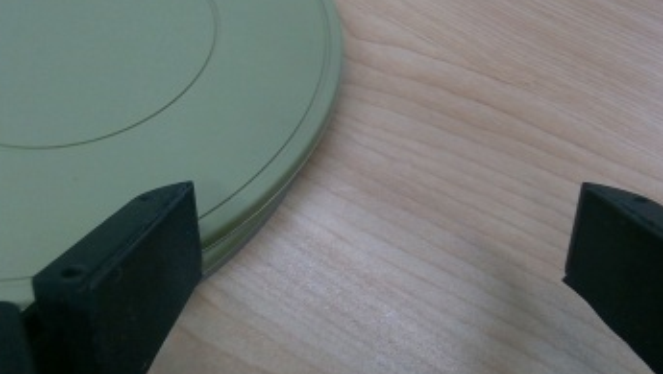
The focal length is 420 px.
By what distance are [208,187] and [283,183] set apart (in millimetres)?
22

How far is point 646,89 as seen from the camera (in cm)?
14.7

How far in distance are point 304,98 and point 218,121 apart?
0.026m

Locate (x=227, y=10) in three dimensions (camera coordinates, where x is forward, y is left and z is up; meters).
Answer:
(0.138, 0.034, 0.059)

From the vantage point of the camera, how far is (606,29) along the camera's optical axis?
0.161 metres

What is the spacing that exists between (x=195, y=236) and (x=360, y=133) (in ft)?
0.223

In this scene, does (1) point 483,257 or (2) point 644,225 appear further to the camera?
(1) point 483,257

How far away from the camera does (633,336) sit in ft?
0.236

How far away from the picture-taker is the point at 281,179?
11.0 centimetres

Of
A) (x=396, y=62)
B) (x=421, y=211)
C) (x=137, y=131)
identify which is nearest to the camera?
(x=137, y=131)

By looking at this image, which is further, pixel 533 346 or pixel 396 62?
pixel 396 62

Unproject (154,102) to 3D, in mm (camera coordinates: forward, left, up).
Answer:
(107, 45, 22)

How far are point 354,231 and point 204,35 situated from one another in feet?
0.253

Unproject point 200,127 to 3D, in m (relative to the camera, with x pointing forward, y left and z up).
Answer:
(0.115, 0.035, 0.016)

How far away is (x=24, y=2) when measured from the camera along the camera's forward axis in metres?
0.132

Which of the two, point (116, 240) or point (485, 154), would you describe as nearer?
point (116, 240)

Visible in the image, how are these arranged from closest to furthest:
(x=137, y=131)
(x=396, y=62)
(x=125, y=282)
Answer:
(x=125, y=282)
(x=137, y=131)
(x=396, y=62)

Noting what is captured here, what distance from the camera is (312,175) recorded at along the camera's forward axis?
4.97 inches

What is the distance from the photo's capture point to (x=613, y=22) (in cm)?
16.3

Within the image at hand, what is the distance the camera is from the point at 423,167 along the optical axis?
0.421 feet

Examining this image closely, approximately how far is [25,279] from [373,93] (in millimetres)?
107

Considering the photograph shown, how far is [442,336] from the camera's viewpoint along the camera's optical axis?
10.6 cm

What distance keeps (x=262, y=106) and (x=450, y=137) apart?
0.199 feet
